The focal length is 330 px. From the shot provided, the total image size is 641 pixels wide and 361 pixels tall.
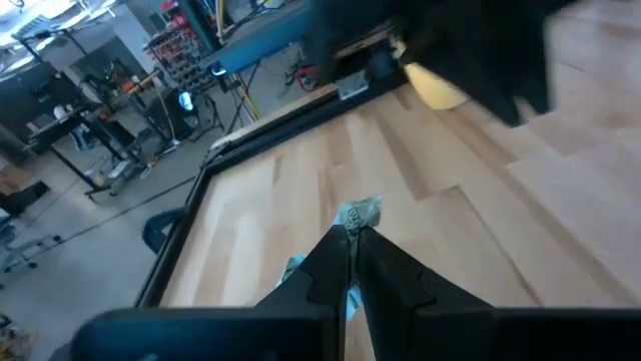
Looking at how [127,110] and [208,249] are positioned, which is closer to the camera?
[208,249]

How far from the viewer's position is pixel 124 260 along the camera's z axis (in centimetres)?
252.4

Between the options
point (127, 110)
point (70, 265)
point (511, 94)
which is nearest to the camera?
point (511, 94)

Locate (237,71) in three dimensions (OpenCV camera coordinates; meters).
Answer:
(-0.245, -0.320, 0.926)

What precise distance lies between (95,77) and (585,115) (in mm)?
4606

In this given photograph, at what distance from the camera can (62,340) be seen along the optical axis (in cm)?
206.8

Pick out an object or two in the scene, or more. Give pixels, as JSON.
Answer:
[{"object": "small green-and-white sweetener packet", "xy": [358, 213]}]

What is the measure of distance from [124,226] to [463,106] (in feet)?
11.075

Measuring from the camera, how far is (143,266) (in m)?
2.318

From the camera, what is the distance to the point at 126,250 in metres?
2.643

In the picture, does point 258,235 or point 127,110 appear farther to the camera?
point 127,110

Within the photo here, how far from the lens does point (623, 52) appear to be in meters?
0.342

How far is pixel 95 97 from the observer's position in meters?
3.634

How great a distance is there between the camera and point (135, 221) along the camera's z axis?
3.011m

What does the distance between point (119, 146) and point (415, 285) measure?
462.1 centimetres

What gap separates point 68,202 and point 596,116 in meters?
5.426

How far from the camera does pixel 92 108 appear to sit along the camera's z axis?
357.8 centimetres

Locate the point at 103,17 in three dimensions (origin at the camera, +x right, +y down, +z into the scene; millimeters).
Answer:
(-2494, -1884, 3640)
